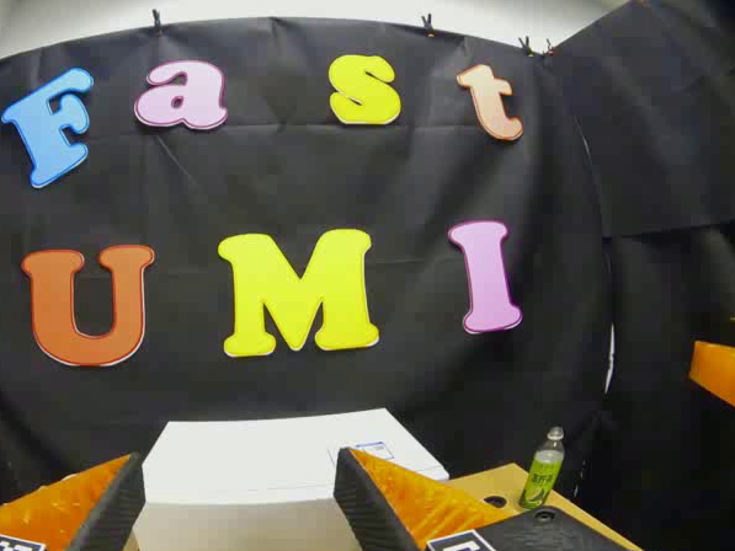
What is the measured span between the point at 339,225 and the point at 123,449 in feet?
2.439

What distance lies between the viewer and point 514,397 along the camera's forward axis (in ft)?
3.005

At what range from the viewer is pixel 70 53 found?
2.187 feet

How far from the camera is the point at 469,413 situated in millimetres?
921

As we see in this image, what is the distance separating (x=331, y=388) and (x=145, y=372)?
0.406 m

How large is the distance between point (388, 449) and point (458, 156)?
0.794 m

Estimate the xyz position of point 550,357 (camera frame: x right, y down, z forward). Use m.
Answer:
(0.486, 0.221, 0.916)

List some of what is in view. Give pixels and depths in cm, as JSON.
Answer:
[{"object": "white box-shaped microwave oven", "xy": [248, 512], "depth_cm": 35.1}]

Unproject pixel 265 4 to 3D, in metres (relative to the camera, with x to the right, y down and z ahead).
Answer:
(-0.210, -0.904, 0.869)

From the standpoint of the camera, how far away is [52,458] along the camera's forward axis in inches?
22.95

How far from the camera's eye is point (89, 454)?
0.612m

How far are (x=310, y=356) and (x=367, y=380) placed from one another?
5.92 inches

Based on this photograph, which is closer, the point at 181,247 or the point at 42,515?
the point at 42,515

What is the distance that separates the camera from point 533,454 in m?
0.876

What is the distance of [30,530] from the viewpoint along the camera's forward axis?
0.053 metres

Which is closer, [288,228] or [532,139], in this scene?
[288,228]

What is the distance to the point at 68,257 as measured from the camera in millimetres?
650
